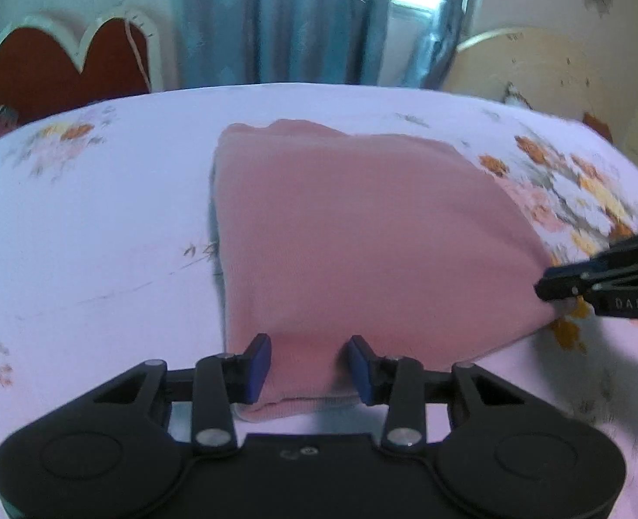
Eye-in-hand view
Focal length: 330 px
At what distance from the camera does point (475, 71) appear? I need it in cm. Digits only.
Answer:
128.7
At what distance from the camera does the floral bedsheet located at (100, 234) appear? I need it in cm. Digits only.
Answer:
21.7
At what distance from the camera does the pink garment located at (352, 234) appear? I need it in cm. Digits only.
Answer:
19.6
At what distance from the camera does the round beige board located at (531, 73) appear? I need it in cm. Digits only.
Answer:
127.9
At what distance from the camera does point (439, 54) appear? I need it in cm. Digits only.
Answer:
116.9
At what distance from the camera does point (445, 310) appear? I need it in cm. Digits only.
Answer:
17.2
